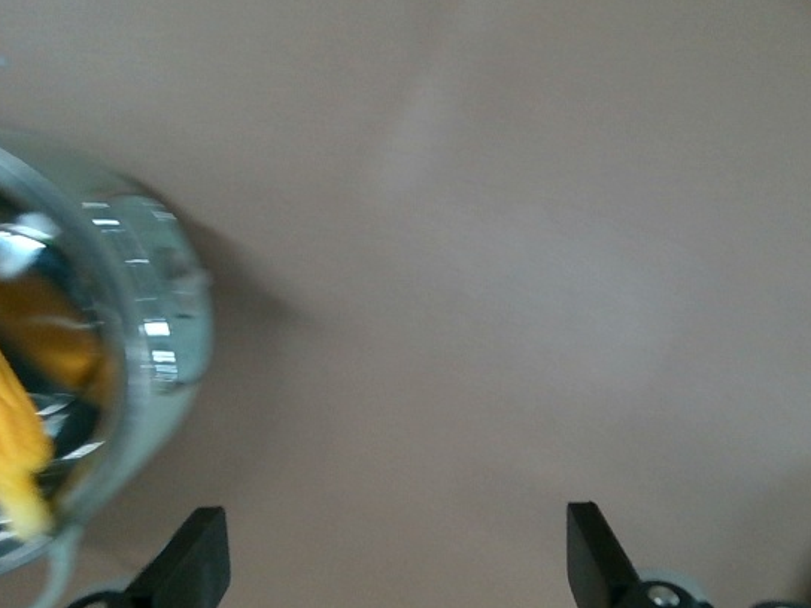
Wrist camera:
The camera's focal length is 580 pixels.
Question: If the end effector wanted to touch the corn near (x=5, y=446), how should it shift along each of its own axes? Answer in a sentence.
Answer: Move 20.1 centimetres to the left, 2.4 centimetres down and 11.7 centimetres forward.

